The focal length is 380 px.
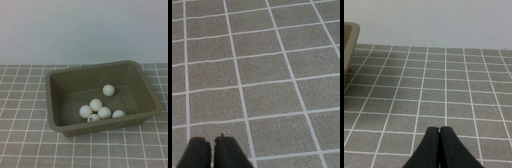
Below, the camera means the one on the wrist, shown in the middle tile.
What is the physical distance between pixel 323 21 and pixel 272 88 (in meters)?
0.114

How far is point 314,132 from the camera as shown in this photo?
29.9 centimetres

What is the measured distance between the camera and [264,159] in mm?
280

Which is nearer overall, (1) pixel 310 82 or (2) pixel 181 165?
(2) pixel 181 165

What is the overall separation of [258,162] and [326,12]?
206 millimetres

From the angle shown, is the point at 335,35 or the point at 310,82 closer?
the point at 310,82

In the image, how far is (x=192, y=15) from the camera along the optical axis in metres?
0.416

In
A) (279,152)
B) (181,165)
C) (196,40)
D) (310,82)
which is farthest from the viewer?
(196,40)

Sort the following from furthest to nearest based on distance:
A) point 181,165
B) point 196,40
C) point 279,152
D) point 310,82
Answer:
point 196,40
point 310,82
point 279,152
point 181,165

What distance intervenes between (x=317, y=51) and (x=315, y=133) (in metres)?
0.099

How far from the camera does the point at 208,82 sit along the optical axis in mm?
337

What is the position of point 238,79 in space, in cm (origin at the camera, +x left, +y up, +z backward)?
(1.6, 0.4, -34.1)

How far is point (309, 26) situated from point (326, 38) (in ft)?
0.079

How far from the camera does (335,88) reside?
0.333 meters

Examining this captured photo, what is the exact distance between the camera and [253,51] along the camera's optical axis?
0.370 m

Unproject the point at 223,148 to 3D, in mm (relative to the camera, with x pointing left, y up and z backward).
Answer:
(9, -18, -106)

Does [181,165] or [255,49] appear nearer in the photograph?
[181,165]

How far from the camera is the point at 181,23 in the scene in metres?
0.404

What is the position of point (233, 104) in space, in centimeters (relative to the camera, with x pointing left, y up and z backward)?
(1.9, -1.7, -31.8)

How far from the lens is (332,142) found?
292 mm

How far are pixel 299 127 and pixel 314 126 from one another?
0.037ft

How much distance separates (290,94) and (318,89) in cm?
2.5

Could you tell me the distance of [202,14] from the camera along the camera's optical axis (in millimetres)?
417
